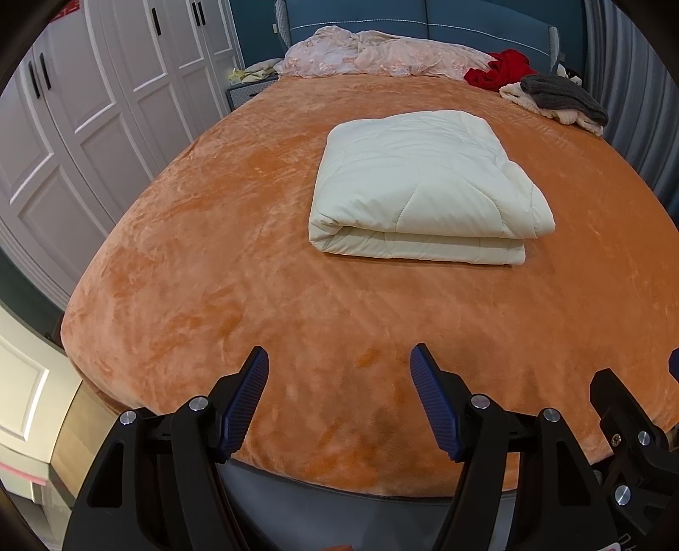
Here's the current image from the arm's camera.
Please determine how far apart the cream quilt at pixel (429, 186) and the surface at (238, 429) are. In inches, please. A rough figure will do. Roughly 9 inches.
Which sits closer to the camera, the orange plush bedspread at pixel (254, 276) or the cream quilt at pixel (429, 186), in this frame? The cream quilt.
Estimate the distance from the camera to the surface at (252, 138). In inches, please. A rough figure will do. Roughly 22 inches.
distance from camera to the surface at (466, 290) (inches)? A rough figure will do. Roughly 10 inches.
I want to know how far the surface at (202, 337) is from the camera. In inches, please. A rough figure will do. Roughly 10 inches.
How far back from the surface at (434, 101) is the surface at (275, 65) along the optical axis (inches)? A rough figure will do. Roughly 24 inches.
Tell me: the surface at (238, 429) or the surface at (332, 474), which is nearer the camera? The surface at (238, 429).
